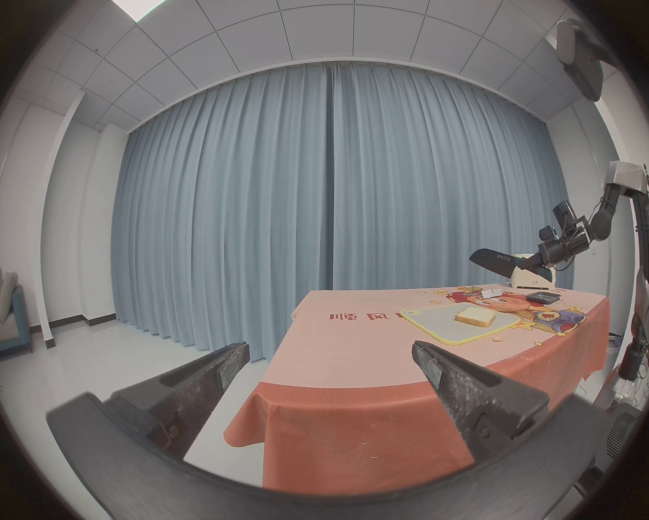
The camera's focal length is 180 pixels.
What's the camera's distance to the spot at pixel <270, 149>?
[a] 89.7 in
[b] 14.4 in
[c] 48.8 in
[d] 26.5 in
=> c
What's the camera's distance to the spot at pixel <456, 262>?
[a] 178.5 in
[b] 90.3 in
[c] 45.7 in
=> c
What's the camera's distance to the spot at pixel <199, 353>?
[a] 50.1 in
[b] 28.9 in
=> a
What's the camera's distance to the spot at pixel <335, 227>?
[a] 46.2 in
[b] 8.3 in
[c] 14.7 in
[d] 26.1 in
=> a
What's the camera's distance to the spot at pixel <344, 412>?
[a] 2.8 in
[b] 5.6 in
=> b
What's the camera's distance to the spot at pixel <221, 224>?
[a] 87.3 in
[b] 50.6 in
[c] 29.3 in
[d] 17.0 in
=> b
